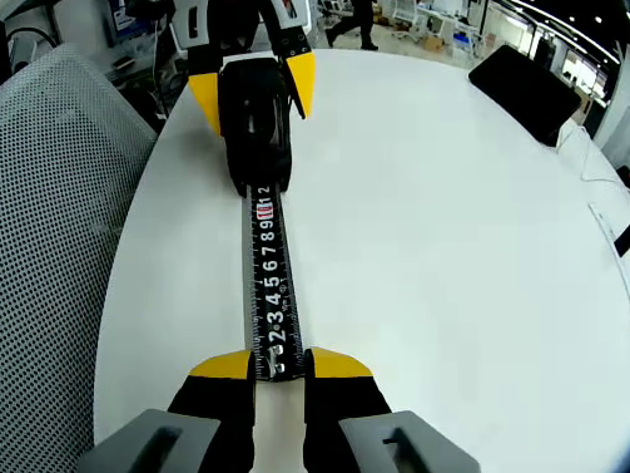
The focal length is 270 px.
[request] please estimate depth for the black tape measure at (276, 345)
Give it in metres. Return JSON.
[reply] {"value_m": 0.115}
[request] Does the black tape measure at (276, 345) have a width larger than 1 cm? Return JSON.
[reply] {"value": true}
